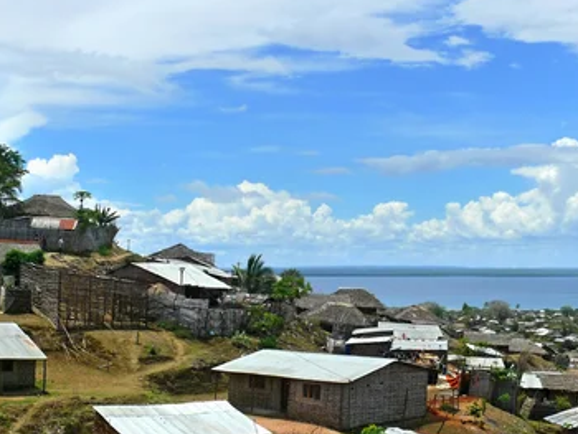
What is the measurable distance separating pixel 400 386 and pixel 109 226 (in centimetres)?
3030

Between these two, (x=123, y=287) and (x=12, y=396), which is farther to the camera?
(x=123, y=287)

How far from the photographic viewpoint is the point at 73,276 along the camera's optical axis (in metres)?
37.0

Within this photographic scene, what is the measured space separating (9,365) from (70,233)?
2461 centimetres

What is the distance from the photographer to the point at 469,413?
33.0m

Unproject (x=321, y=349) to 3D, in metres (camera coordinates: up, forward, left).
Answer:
(-7.32, 46.18, -1.78)

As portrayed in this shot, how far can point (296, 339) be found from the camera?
44.4 metres

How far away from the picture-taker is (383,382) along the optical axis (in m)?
29.3

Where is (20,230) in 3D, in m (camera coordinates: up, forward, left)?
(-0.84, 51.77, 16.11)

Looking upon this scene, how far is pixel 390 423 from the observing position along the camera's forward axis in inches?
1172

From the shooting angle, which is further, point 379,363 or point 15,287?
point 15,287

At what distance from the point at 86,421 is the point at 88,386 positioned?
5349mm

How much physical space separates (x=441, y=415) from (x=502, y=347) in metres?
32.6

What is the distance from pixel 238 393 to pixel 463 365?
15557 millimetres

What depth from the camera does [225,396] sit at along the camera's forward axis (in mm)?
33177

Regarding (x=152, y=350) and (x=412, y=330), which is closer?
(x=152, y=350)

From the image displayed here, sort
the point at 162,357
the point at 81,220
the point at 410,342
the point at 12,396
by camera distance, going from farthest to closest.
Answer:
the point at 81,220 > the point at 410,342 > the point at 162,357 > the point at 12,396

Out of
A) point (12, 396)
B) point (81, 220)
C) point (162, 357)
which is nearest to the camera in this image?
point (12, 396)

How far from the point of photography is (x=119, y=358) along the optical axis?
34656mm

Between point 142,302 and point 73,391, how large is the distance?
1019cm

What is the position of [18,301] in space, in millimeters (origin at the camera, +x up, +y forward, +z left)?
(-3747, 37810, 11891)

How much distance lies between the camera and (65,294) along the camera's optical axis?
36.6 m

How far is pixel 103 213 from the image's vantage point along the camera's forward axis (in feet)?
185
